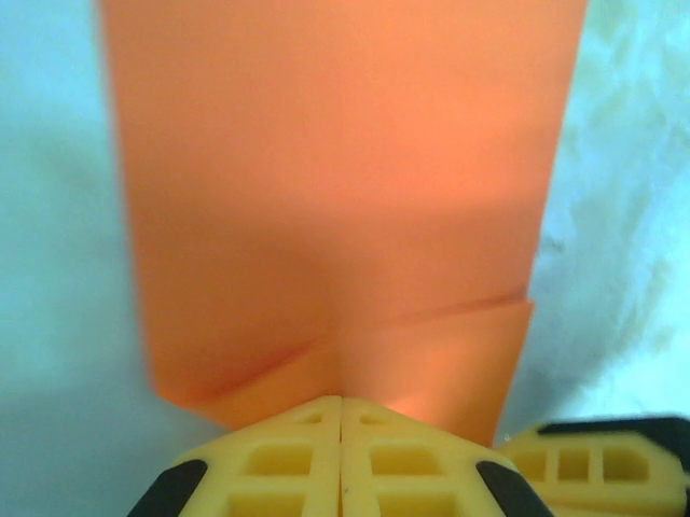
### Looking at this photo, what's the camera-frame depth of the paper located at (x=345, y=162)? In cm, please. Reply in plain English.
Its depth is about 7.7 centimeters.

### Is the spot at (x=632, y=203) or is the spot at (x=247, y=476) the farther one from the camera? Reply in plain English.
My answer is the spot at (x=632, y=203).

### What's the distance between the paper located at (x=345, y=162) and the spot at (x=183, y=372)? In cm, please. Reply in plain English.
Roughly 4.7 centimeters in a straight line.

